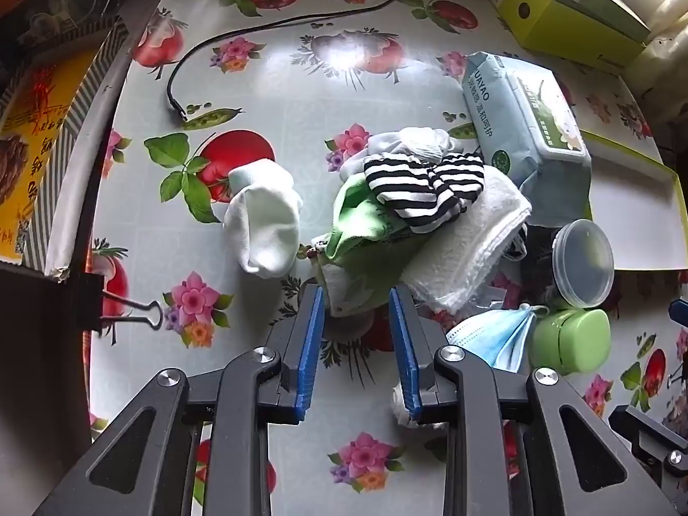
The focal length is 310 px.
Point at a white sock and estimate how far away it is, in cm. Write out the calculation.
Location: (260, 223)
Edges: (225, 215), (298, 221)
Apparent span = √((298 − 225)² + (221 − 215)²) = 73 px
Real span ≈ 4.5 cm
Distance from the camera = focal length × real span ÷ apparent span = 310 × 4.5 ÷ 73 = 19.1 cm
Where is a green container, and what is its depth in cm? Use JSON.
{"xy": [570, 341], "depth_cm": 17.5}
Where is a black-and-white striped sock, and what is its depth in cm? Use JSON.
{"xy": [428, 195], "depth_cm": 18.1}
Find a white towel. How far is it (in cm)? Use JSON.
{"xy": [451, 267], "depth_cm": 18.5}
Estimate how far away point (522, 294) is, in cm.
24.1
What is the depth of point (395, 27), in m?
0.326
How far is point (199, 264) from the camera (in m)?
0.220
